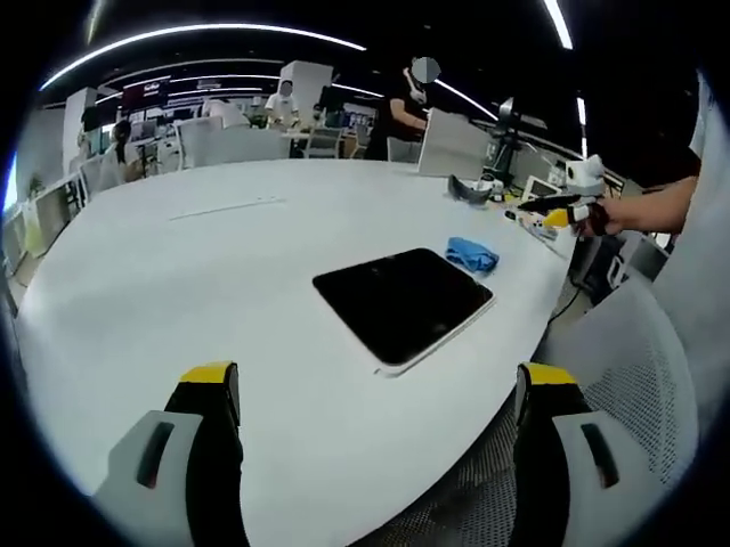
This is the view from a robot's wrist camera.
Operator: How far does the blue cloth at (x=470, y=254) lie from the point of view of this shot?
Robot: 16.7 in
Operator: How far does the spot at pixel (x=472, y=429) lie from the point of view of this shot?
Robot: 6.9 in
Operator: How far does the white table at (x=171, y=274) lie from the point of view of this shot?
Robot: 11.1 in
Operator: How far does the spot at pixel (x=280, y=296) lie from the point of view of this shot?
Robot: 11.5 in
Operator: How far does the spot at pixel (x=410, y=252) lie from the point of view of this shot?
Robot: 17.1 in
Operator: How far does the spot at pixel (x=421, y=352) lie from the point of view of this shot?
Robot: 9.7 in
